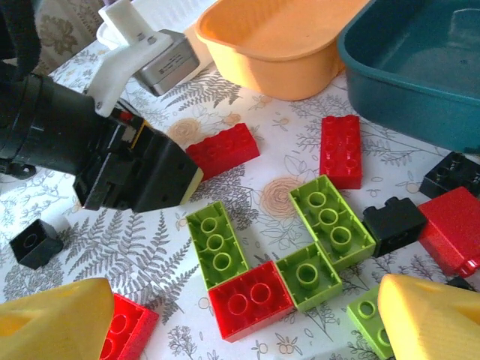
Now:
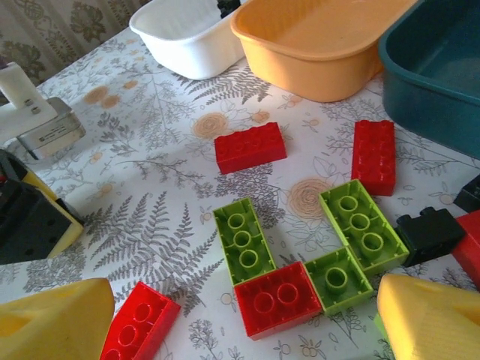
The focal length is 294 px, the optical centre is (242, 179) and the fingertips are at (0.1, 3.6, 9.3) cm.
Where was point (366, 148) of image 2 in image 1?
[332, 144]
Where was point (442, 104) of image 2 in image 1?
[403, 96]
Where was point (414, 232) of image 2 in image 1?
[379, 222]
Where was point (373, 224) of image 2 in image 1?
[342, 218]
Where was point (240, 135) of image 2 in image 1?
[212, 139]
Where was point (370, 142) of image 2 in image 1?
[336, 137]
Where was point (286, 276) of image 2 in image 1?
[259, 276]
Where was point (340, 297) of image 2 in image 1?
[312, 292]
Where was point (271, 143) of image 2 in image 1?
[242, 145]
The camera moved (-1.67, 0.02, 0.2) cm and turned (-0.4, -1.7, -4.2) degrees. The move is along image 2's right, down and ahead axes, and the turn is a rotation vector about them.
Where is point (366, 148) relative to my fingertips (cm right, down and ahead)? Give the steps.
Match in image 1: (332, 144)
Lens distortion: small
With the camera's turn undone = (332, 144) rotated by (0.4, 1.7, 4.2) degrees = (344, 149)
Parallax in x = 344 - 366 = -22 px
Pixels from centre = 344 - 242 = 102 px
Depth = (focal length * move right - pixels from centre * move ahead) / parallax = (294 * (-1.67) - 102 * 0.2) / (-22) = (-490.98 - 20.4) / (-22) = -511.38 / (-22) = 23.2 cm
Right of the camera = (x - centre x) * depth / focal length = (366 - 242) * 23.2 / 294 = 9.8 cm
Down from the camera = (y - centre y) * depth / focal length = (148 - 179) * 23.2 / 294 = -2.4 cm
From the fingertips = (right, down, depth) - fingertips = (9.8, -2.4, 23.2) - (0.1, 3.6, 9.3) = (9.7, -6.0, 13.9) cm
Would the fingertips close on that exact spot? no
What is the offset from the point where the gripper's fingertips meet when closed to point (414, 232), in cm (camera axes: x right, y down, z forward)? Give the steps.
Match in image 1: (379, 222)
Lens distortion: small
With the camera's turn undone = (379, 222) rotated by (0.4, 1.7, 4.2) degrees = (386, 231)
Parallax in x = 386 - 414 = -28 px
Pixels from centre = 386 - 242 = 144 px
Depth = (focal length * move right - pixels from centre * move ahead) / parallax = (294 * (-1.67) - 144 * 0.2) / (-28) = (-490.98 - 28.8) / (-28) = -519.78 / (-28) = 18.6 cm
Right of the camera = (x - centre x) * depth / focal length = (414 - 242) * 18.6 / 294 = 10.9 cm
Down from the camera = (y - centre y) * depth / focal length = (232 - 179) * 18.6 / 294 = 3.4 cm
From the fingertips = (right, down, depth) - fingertips = (10.9, 3.4, 18.6) - (0.1, 3.6, 9.3) = (10.8, -0.2, 9.3) cm
Would the fingertips close on that exact spot? no
